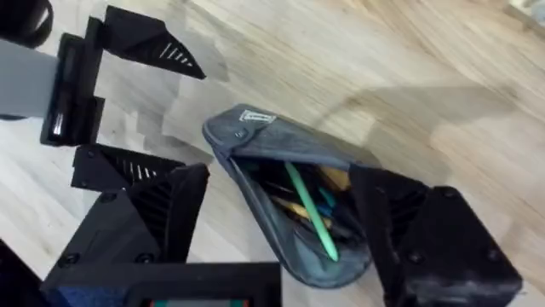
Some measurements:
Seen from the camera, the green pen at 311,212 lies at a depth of 32.5 centimetres.
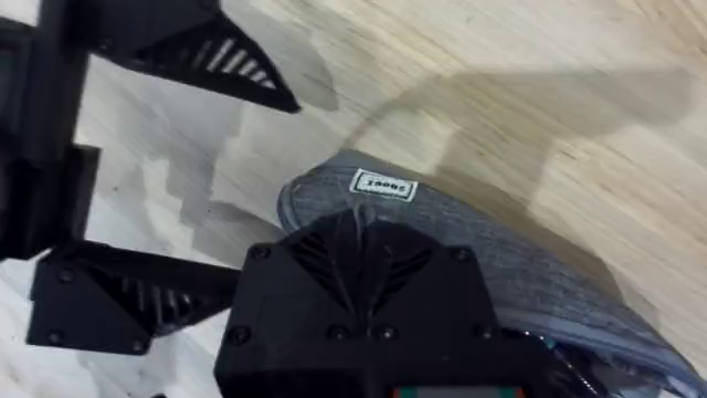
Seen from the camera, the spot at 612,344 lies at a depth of 18.1 centimetres.
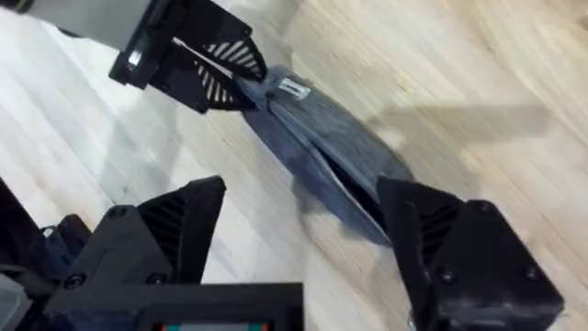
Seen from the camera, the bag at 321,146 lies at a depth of 29.5 centimetres.
